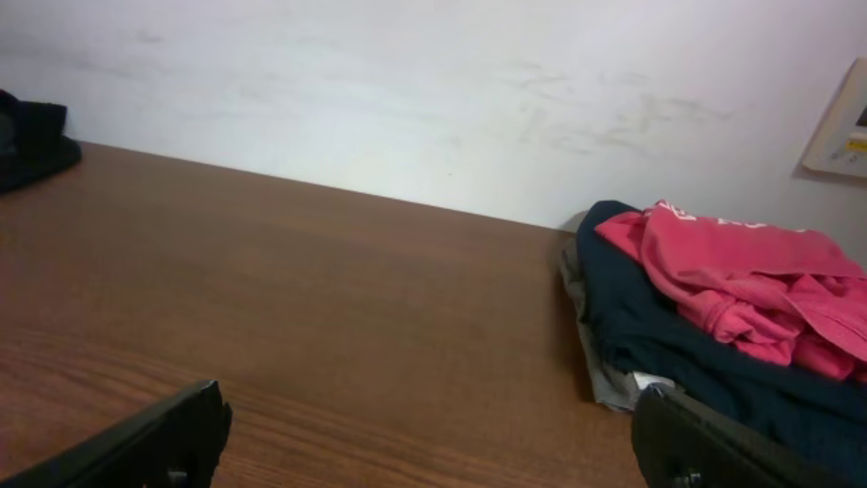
Please estimate the fingertips' distance from the cloth near x=763, y=282. approx. 0.352 m
